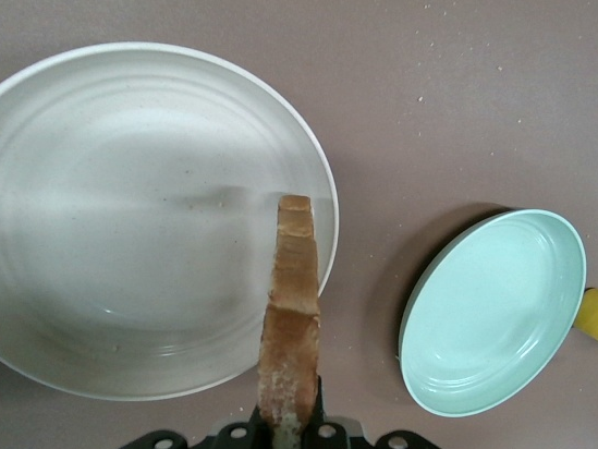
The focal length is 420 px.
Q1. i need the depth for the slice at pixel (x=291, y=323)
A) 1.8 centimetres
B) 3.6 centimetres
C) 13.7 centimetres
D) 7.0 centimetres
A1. C)

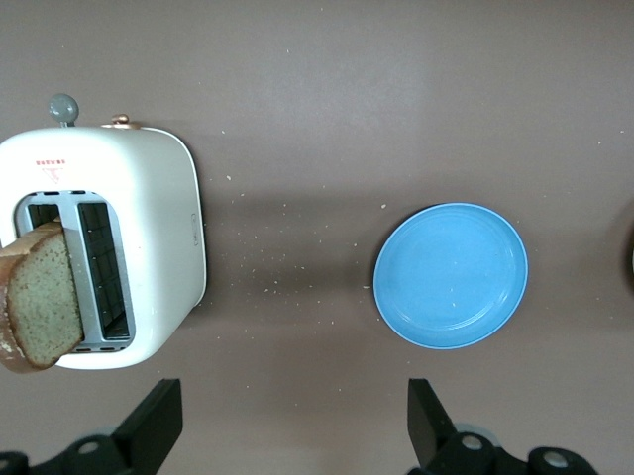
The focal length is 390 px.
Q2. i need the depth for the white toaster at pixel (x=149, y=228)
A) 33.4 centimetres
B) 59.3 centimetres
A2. A)

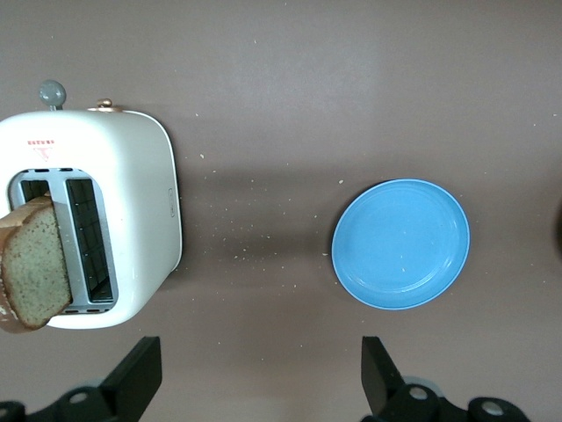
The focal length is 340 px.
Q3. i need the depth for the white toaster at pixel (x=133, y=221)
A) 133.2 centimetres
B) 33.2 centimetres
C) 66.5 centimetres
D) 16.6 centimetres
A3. B)

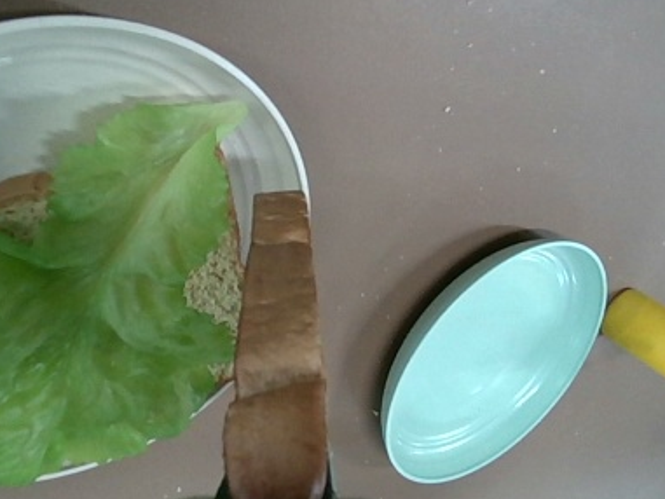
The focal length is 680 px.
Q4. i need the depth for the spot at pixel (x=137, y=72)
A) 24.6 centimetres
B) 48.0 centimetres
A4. A)

